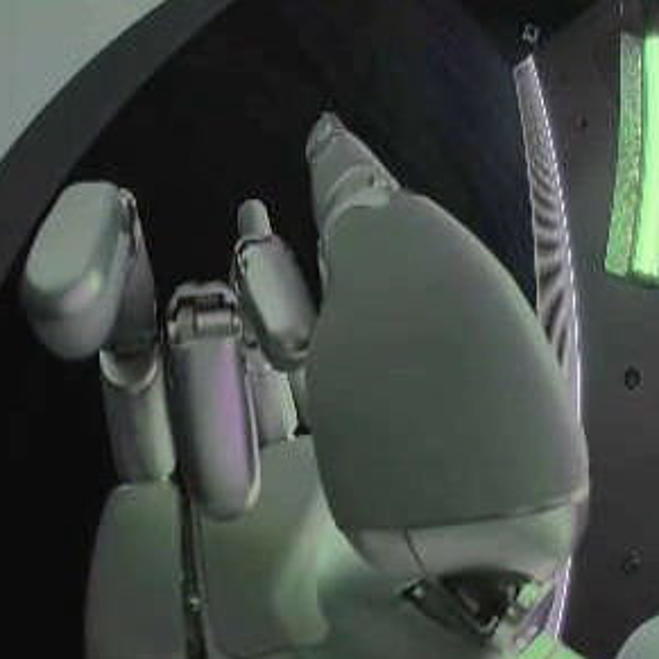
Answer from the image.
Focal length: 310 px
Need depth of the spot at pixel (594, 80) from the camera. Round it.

4 feet

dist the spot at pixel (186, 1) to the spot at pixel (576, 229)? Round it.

6 feet

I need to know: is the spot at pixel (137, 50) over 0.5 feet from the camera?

Yes

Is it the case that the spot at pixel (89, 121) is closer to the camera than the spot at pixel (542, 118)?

Yes

